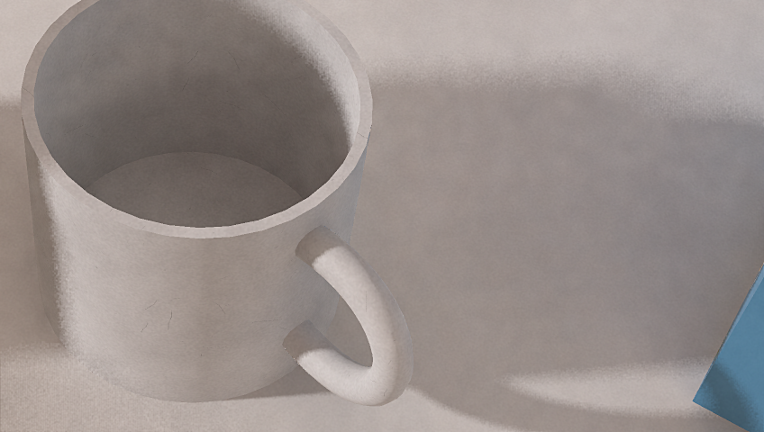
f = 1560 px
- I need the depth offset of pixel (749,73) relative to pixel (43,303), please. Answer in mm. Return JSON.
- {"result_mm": 88}
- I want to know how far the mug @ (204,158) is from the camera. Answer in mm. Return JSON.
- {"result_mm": 459}
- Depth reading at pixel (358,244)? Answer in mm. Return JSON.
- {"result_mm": 452}
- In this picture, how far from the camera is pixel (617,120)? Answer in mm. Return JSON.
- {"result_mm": 493}
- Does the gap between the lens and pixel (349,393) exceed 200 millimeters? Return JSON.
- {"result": true}
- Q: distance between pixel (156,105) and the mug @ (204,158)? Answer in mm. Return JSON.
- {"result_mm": 27}
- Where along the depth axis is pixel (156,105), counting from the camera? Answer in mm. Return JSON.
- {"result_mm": 439}
